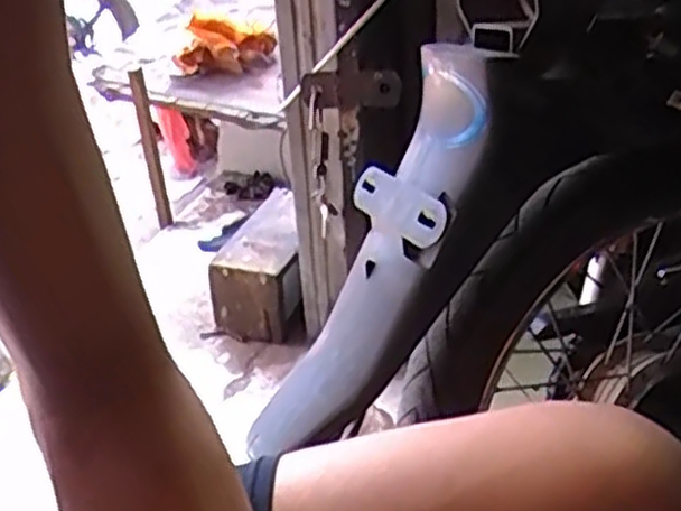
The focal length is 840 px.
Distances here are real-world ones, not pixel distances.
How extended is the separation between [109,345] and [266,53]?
6.642 ft

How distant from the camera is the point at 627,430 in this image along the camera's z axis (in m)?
0.447

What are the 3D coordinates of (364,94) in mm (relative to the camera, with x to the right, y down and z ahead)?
(33, -218, 1142)

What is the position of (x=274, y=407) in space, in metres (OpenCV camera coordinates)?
(-0.052, 0.122, 0.680)

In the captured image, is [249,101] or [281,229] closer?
[281,229]

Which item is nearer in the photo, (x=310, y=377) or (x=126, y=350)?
(x=126, y=350)

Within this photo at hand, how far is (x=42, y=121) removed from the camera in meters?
0.314

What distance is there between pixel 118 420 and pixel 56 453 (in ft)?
0.124

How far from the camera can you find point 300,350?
159.6 cm

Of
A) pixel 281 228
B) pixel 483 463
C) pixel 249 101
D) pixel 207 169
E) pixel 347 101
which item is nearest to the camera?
pixel 483 463

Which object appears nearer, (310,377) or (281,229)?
(310,377)

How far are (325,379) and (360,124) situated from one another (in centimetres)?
56.7

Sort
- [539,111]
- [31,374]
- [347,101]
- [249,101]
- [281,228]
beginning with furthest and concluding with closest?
[249,101], [281,228], [347,101], [539,111], [31,374]

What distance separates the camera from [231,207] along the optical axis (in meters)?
2.219

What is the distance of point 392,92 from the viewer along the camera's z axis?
1.132 meters

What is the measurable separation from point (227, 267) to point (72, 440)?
4.059 ft

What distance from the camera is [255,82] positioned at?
2.163 meters

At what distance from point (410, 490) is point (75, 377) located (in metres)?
0.176

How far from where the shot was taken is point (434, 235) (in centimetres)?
63.1

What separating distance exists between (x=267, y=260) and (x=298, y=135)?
0.321 meters

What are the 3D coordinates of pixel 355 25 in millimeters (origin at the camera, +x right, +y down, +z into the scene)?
(21, -316, 1159)

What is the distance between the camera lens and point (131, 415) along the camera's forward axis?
1.178 ft

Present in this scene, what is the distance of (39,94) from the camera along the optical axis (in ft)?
1.021
